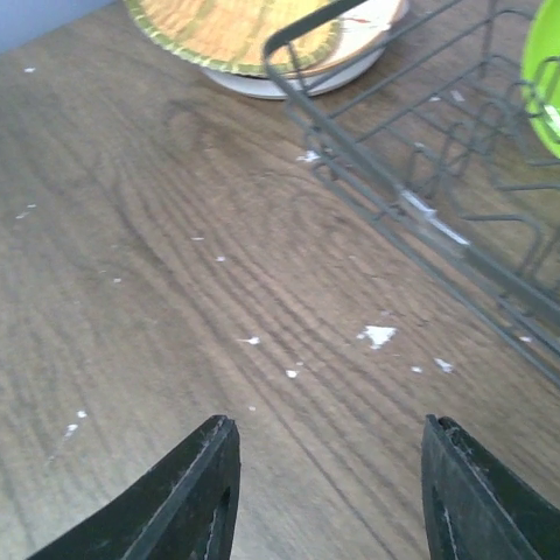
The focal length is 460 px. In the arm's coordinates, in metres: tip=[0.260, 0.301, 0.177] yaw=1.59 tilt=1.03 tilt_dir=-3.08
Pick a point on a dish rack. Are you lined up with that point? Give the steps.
Dish rack: pixel (427, 146)
Spot straight below the gripper: (352, 523)
Offset right in the image ≈ 0.068 m
Offset up in the image ≈ 0.266 m
Image right, in the arm's axes = (cos(yaw), sin(yaw)) = (cos(1.59), sin(1.59)) = (-0.019, 1.000)
Image up, in the arm's axes = (-sin(yaw), cos(yaw)) = (-1.000, -0.019)
Move = offset right * image right + offset up * image up = 0.068 * (-0.019, 1.000) + 0.266 * (-1.000, -0.019) = (-0.267, 0.063) m
New position = tip + move = (0.260, 0.301) + (-0.267, 0.063) = (-0.007, 0.364) m
Length of the move = sqrt((-0.267)^2 + 0.063^2) = 0.274 m
Lined up (within 0.02 m)? 0.274 >= 0.02, so no
